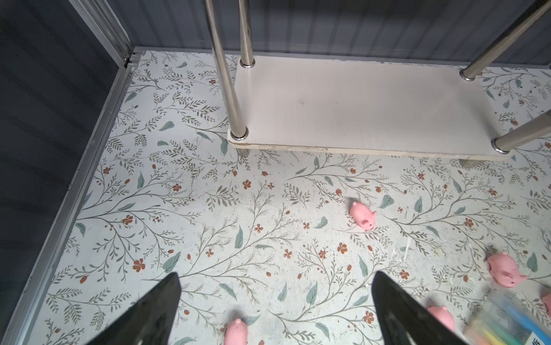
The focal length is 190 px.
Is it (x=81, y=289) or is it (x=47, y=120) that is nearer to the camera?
(x=81, y=289)

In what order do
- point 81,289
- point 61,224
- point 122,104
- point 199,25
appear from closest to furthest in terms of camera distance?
point 81,289 < point 61,224 < point 122,104 < point 199,25

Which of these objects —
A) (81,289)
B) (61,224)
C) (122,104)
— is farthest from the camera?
(122,104)

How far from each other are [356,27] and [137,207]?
60.5 cm

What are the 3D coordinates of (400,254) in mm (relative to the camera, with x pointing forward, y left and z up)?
(328, -212, -130)

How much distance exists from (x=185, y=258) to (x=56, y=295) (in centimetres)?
18.7

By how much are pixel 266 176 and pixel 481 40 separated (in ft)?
2.123

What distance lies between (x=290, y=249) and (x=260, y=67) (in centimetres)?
32.7

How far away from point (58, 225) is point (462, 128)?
2.430 feet

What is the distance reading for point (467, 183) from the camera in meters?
0.382

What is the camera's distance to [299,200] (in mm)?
356

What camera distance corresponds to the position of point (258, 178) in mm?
369

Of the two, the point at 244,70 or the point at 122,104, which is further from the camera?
the point at 122,104

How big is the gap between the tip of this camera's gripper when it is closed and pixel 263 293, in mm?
239

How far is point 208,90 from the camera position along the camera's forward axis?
44.4 centimetres

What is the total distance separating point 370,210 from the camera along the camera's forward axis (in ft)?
1.087

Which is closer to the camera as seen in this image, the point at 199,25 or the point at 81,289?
the point at 81,289

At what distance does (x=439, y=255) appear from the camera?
1.080ft

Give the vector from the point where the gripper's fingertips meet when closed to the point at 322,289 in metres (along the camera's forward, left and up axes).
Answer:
(0.209, -0.073, -0.121)

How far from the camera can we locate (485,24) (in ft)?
1.520

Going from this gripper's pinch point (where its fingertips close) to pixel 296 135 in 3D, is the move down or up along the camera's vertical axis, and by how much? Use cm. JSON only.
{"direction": "up", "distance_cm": 11.0}

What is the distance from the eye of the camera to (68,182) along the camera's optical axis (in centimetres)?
39.5

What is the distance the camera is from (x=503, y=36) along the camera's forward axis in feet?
1.096

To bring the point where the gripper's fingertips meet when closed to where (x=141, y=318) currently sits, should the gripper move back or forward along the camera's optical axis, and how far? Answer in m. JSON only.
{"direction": "back", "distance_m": 0.026}

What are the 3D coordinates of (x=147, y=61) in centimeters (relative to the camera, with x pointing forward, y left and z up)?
(47.1, 31.4, 25.4)

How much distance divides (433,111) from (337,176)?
0.210 metres

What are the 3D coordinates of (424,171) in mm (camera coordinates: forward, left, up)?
(388, -298, 2)
